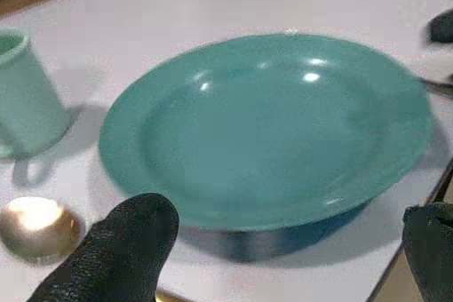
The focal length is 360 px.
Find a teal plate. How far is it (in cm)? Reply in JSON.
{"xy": [266, 131], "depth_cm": 27.4}
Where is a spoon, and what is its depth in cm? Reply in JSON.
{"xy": [37, 227], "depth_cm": 22.4}
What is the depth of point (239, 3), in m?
0.497
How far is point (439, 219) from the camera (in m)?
0.086
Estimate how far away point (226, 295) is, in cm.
19.0
